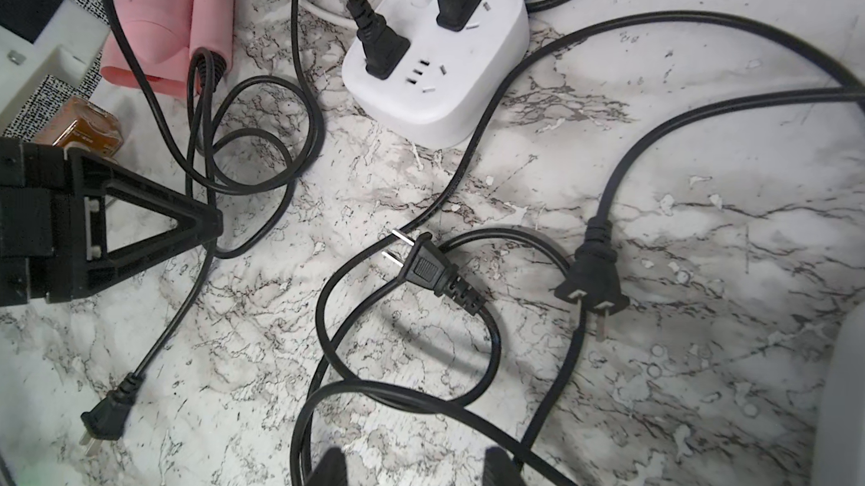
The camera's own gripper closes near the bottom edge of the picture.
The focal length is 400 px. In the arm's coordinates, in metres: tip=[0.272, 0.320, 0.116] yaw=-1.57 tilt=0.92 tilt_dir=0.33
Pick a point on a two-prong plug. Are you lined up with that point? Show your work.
Two-prong plug: pixel (427, 270)
Where the gripper would land if it went straight down: (506, 450)
Error right in the image ≈ -0.029 m
Error up in the image ≈ 0.079 m
Image right, in the arm's axes = (cos(yaw), sin(yaw)) = (cos(-1.57), sin(-1.57)) = (0.001, -1.000)
Image up, in the arm's axes = (-sin(yaw), cos(yaw)) = (1.000, 0.001)
Move = error right · image right + error up · image up = -0.029 · (0.001, -1.000) + 0.079 · (1.000, 0.001) = (0.079, 0.029) m
Goal = tip + move = (0.272, 0.320) + (0.079, 0.029) = (0.351, 0.349) m
Length of the move = √(0.079² + 0.029²) = 0.084 m
Lined up (within 0.02 m)? 0.084 ≥ 0.02, so no
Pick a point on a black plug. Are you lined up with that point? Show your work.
Black plug: pixel (384, 45)
Where the gripper would land if it went straight down: (506, 450)
Error right in the image ≈ -0.045 m
Error up in the image ≈ 0.205 m
Image right, in the arm's axes = (cos(yaw), sin(yaw)) = (cos(-1.57), sin(-1.57)) = (0.001, -1.000)
Image up, in the arm's axes = (-sin(yaw), cos(yaw)) = (1.000, 0.001)
Move = error right · image right + error up · image up = -0.045 · (0.001, -1.000) + 0.205 · (1.000, 0.001) = (0.205, 0.045) m
Goal = tip + move = (0.272, 0.320) + (0.205, 0.045) = (0.477, 0.365) m
Length of the move = √(0.205² + 0.045²) = 0.210 m
Lined up (within 0.02 m)? 0.210 ≥ 0.02, so no
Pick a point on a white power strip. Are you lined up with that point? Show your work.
White power strip: pixel (431, 99)
Where the gripper would land if it went straight down: (506, 450)
Error right in the image ≈ -0.021 m
Error up in the image ≈ 0.169 m
Image right, in the arm's axes = (cos(yaw), sin(yaw)) = (cos(-1.57), sin(-1.57)) = (0.001, -1.000)
Image up, in the arm's axes = (-sin(yaw), cos(yaw)) = (1.000, 0.001)
Move = error right · image right + error up · image up = -0.021 · (0.001, -1.000) + 0.169 · (1.000, 0.001) = (0.169, 0.021) m
Goal = tip + move = (0.272, 0.320) + (0.169, 0.021) = (0.441, 0.341) m
Length of the move = √(0.169² + 0.021²) = 0.170 m
Lined up (within 0.02 m)? 0.170 ≥ 0.02, so no
